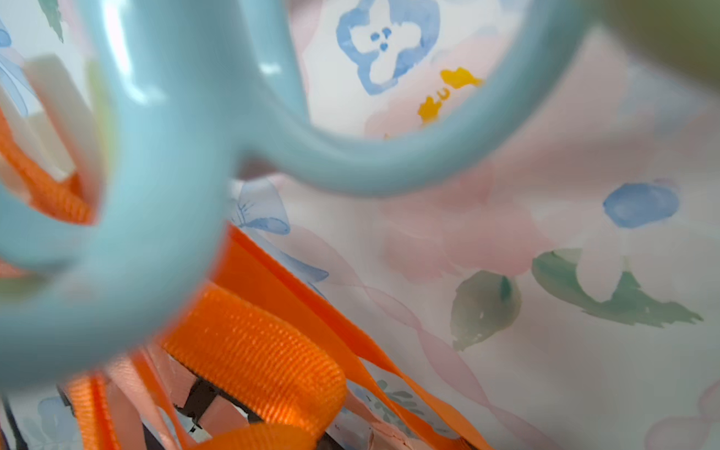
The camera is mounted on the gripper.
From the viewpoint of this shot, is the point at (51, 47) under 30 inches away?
Yes.
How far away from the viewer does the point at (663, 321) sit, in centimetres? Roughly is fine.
25 centimetres.
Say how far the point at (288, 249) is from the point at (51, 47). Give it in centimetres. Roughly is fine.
33 centimetres.
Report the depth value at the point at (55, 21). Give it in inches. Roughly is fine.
14 inches.
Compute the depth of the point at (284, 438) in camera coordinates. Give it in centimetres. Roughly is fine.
7 centimetres.
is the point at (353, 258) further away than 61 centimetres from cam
No.
